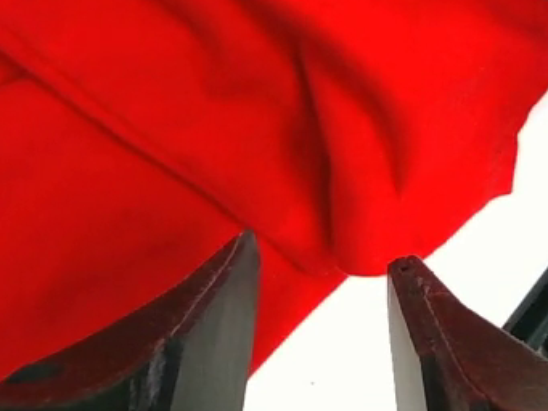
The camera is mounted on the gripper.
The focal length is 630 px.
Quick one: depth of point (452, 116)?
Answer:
7.1 inches
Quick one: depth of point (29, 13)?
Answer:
5.4 inches
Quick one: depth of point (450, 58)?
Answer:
7.0 inches
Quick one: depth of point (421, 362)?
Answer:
3.5 inches
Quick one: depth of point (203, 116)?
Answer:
6.4 inches
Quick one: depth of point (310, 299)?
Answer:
7.8 inches
